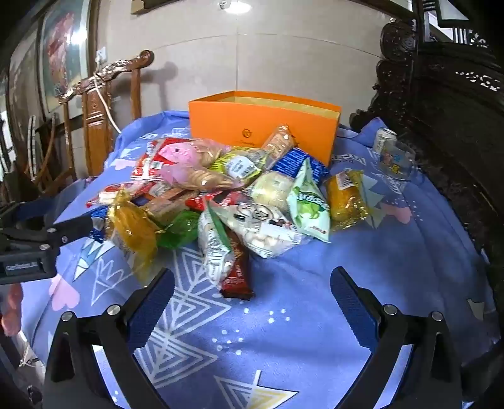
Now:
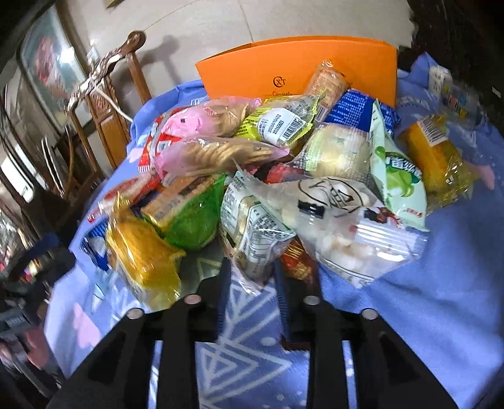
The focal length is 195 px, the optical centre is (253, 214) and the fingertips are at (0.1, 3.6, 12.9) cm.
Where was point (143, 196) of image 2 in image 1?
[135, 197]
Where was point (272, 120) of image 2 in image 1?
[236, 163]
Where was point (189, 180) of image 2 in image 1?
[178, 191]
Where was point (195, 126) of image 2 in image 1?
[186, 156]
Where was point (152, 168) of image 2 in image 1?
[144, 179]
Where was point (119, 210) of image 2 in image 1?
[123, 199]
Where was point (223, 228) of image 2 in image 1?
[199, 232]
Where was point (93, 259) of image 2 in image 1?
[90, 232]
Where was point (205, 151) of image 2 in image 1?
[194, 175]
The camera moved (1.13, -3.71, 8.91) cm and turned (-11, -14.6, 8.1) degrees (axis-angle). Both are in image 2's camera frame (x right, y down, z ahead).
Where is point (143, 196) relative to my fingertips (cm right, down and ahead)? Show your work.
Match in image 1: (135, 197)
Lens distortion: too large to triangulate
Depth by eye ≈ 17.4 cm
Right of the camera ≈ -11.1 cm
Down from the camera ≈ -1.8 cm
Offset = (right, down, depth) − fingertips = (-11.1, -1.8, 17.4) − (0.1, 3.6, 12.9) = (-11.2, -5.4, 4.5) cm
Is that point where the fingertips would close? no
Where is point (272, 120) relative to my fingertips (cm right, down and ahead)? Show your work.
Match in image 1: (236, 163)
Lens distortion: small
Corrected for the turn = (236, 163) rotated by (11, 14.6, -8.1) degrees = (276, 119)
Disparity in x = 276 − 272 = 4 px, too small to triangulate
Depth by eye ≈ 16.7 cm
Right of the camera ≈ 1.9 cm
Down from the camera ≈ -8.8 cm
Offset = (right, down, depth) − fingertips = (1.9, -8.8, 16.7) − (0.1, 3.6, 12.9) = (1.8, -12.4, 3.8) cm
Is that point where the fingertips would close? no
